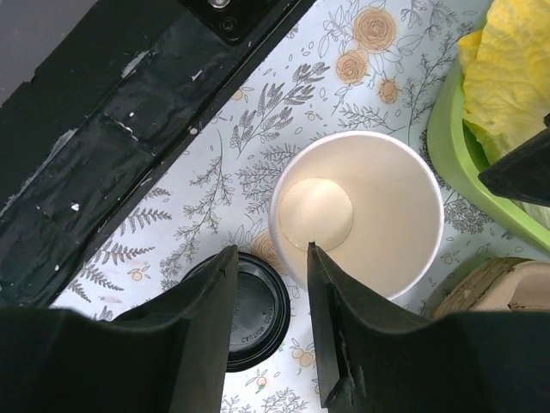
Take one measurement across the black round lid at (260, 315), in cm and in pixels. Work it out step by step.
True size ≈ 8.0 cm
Edges: (255, 364), (267, 263)
Apparent size = √((267 - 255)² + (364 - 263)²) = 102 px
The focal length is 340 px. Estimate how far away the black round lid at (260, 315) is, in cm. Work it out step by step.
Distance = focal length · true size / apparent size = 340 · 8.0 / 102 = 26.7 cm
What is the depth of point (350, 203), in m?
0.255
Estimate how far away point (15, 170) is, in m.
0.271
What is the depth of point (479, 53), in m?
0.197
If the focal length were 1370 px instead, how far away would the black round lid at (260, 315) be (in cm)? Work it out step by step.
Distance = focal length · true size / apparent size = 1370 · 8.0 / 102 = 107.5 cm
